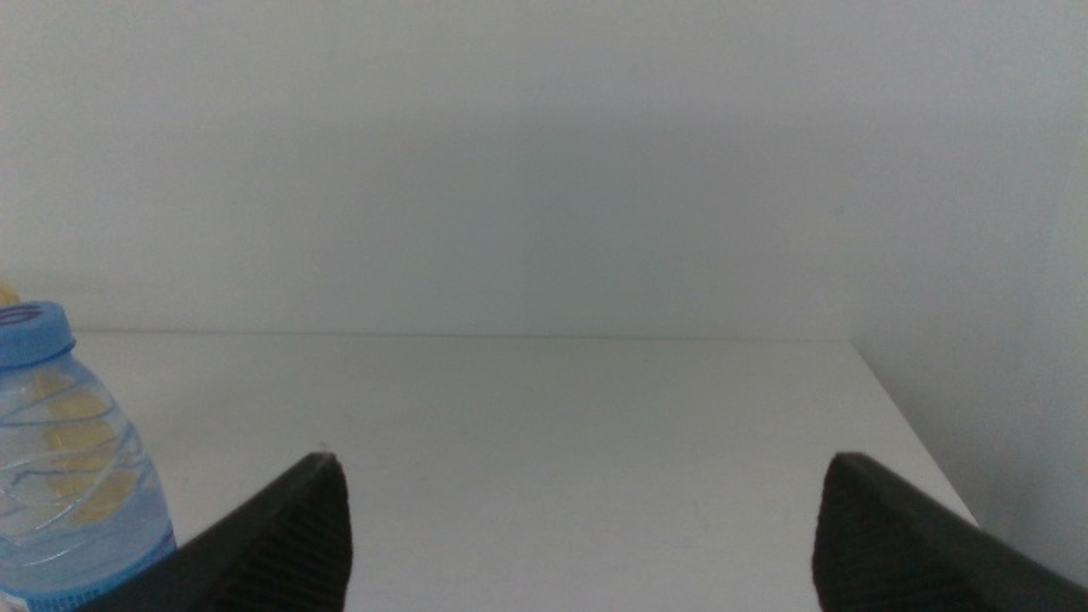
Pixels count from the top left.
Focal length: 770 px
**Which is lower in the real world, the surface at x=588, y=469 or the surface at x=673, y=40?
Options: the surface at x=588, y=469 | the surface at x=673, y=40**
the surface at x=588, y=469

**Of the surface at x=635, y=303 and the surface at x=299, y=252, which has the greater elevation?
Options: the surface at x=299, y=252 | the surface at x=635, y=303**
the surface at x=299, y=252

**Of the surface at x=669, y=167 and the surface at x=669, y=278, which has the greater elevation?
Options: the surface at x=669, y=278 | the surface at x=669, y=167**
the surface at x=669, y=167

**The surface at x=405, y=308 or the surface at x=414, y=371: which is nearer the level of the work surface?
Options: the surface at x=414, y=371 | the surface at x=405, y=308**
the surface at x=414, y=371

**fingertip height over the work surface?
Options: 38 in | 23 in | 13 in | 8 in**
8 in

